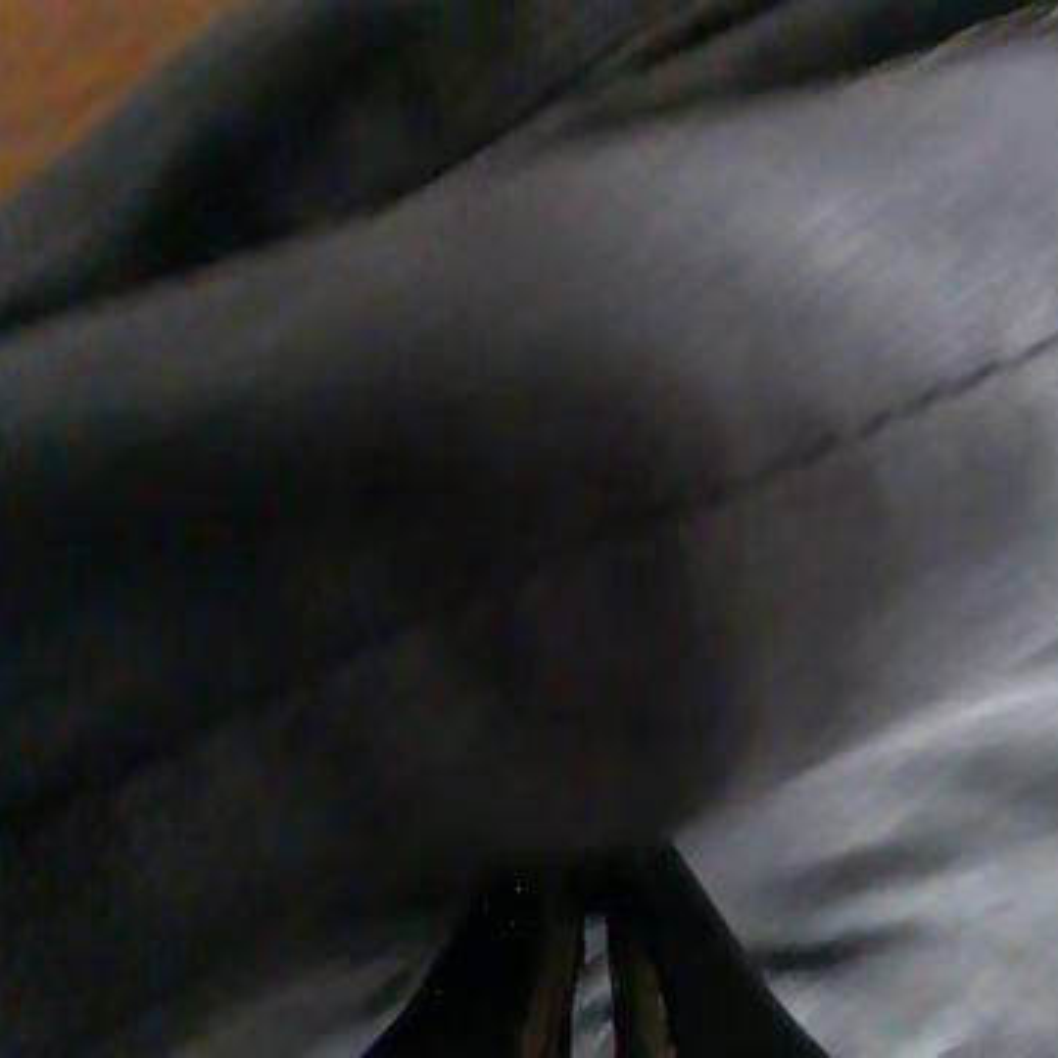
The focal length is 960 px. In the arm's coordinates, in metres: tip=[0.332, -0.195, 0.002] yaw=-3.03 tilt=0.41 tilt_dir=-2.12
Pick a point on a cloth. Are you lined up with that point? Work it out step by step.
Cloth: pixel (750, 427)
Spot straight below the gripper: (553, 814)
Offset right in the image ≈ 0.022 m
Offset up in the image ≈ 0.044 m
Image right, in the arm's axes = (cos(yaw), sin(yaw)) = (cos(-3.03), sin(-3.03)) = (-0.994, -0.111)
Image up, in the arm's axes = (-sin(yaw), cos(yaw)) = (0.111, -0.994)
Move = offset right * image right + offset up * image up = 0.022 * (-0.994, -0.111) + 0.044 * (0.111, -0.994) = (-0.017, -0.046) m
New position = tip + move = (0.332, -0.195) + (-0.017, -0.046) = (0.315, -0.241) m
Length of the move = sqrt((-0.017)^2 + (-0.046)^2) = 0.049 m
Lined up (within 0.02 m)? 0.049 >= 0.02, so no
